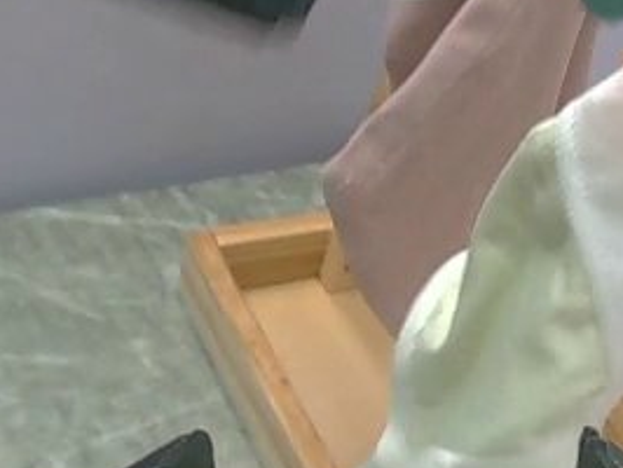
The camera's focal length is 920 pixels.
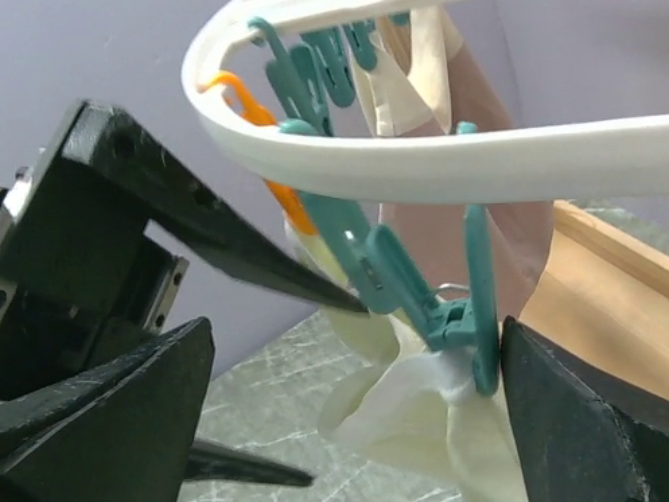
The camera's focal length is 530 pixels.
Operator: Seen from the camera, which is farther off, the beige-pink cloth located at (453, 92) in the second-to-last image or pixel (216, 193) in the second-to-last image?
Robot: pixel (216, 193) in the second-to-last image
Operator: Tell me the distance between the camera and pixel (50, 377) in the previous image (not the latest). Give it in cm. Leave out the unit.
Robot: 55.5
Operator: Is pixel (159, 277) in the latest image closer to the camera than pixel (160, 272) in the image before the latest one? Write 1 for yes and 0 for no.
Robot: 1
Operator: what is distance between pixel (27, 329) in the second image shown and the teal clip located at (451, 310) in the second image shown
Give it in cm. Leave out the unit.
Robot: 14.0
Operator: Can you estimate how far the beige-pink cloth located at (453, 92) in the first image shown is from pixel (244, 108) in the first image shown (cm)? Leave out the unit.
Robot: 38.9
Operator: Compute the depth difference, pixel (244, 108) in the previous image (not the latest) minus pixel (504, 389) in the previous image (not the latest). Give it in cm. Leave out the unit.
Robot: 51.4
